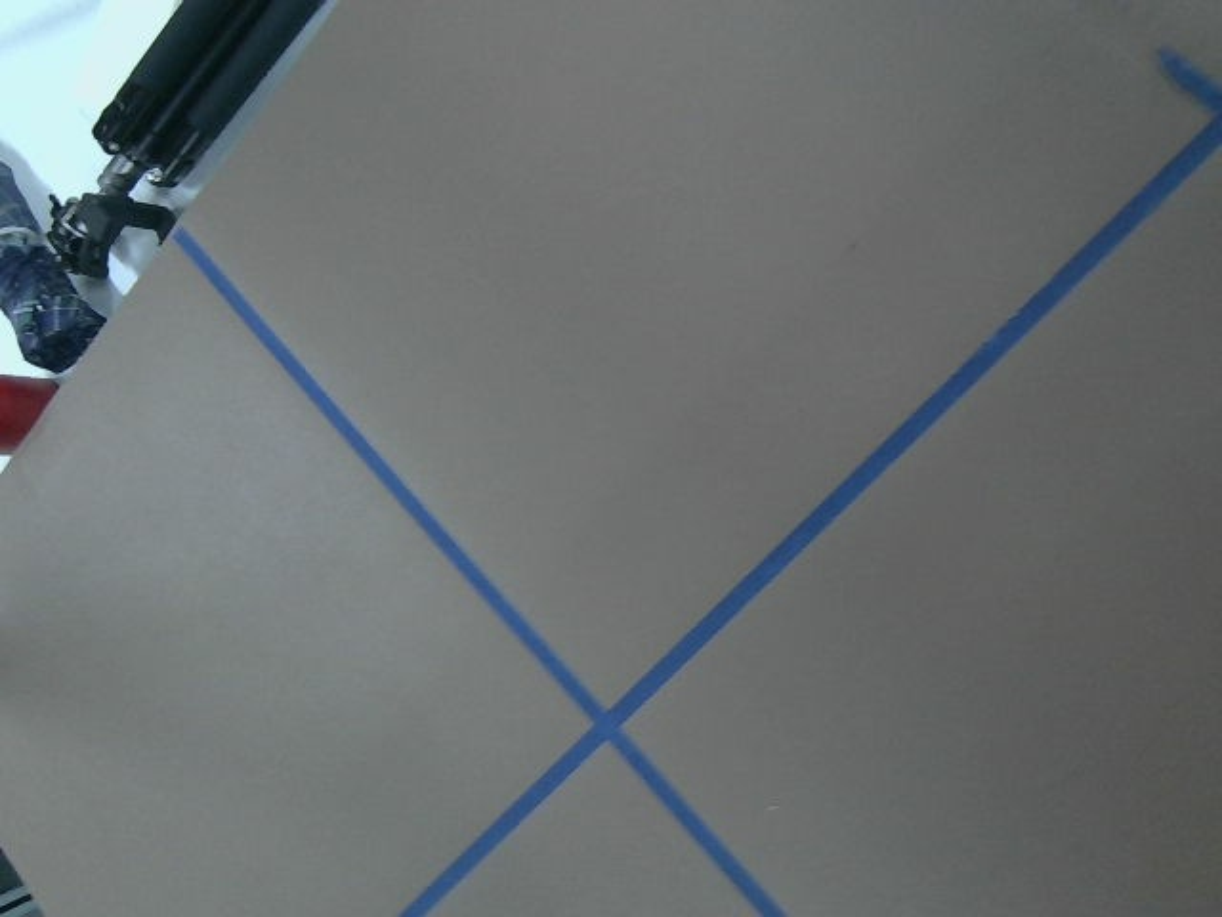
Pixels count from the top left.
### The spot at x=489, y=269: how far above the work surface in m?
0.000 m

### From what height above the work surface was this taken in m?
0.431 m

